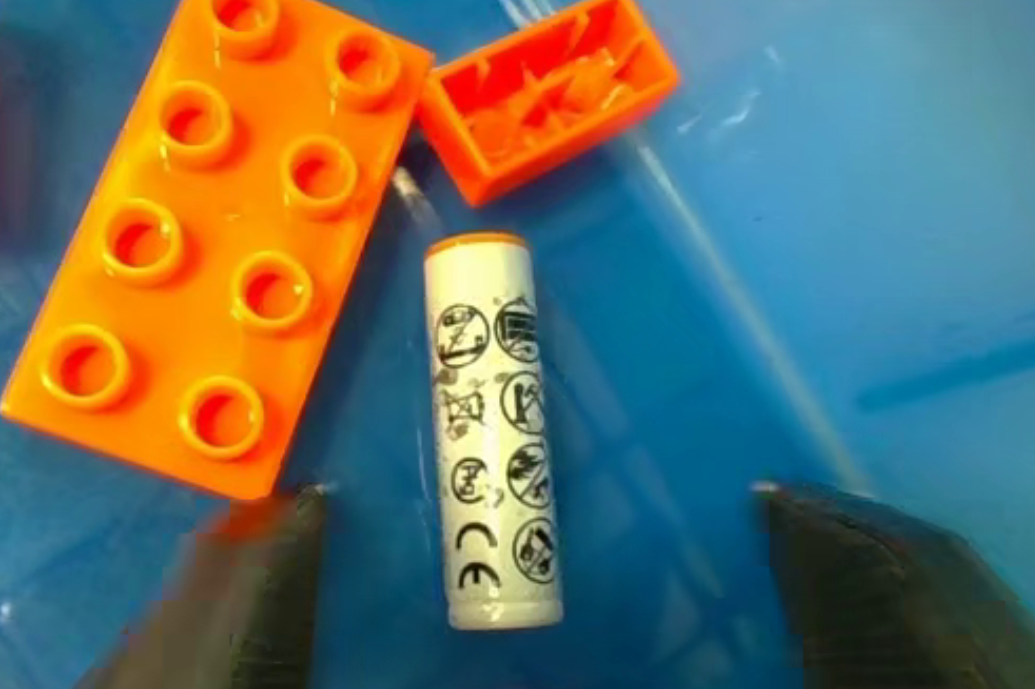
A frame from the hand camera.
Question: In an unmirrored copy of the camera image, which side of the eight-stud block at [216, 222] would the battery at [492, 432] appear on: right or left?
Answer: right

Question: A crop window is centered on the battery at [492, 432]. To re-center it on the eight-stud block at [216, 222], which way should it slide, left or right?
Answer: left

